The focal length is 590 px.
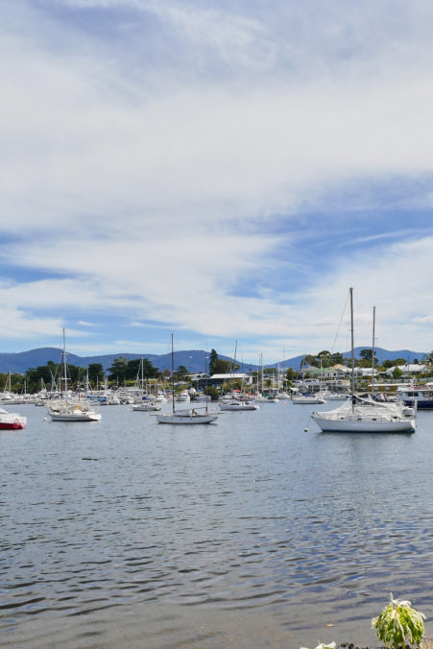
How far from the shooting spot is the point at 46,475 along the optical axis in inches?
1572

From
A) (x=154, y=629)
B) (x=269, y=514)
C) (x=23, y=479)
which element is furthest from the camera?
(x=23, y=479)

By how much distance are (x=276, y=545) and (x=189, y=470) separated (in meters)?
22.5

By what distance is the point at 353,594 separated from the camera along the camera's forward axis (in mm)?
14211

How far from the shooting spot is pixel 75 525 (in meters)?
23.9

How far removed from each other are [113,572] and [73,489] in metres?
17.9

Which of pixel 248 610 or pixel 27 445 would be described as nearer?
pixel 248 610

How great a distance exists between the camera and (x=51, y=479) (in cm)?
3804

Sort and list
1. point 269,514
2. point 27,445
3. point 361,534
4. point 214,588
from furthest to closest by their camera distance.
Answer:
point 27,445
point 269,514
point 361,534
point 214,588

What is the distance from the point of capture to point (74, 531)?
74.9 ft

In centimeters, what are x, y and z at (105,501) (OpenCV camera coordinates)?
(-572, 926, 2971)

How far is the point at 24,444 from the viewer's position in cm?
6403

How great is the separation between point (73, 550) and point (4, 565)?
8.03 feet

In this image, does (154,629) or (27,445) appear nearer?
(154,629)

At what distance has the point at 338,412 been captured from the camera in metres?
67.6

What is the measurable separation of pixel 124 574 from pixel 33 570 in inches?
117

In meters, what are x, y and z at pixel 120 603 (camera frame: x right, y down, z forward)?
(-2.43, 7.09, 14.26)

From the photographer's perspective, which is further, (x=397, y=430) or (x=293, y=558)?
(x=397, y=430)

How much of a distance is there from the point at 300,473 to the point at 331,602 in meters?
25.0

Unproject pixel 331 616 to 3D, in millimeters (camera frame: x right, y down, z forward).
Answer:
(2645, 6771, 12761)

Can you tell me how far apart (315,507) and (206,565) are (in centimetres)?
1058

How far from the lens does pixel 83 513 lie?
2666 cm

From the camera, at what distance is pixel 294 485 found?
33.4 metres
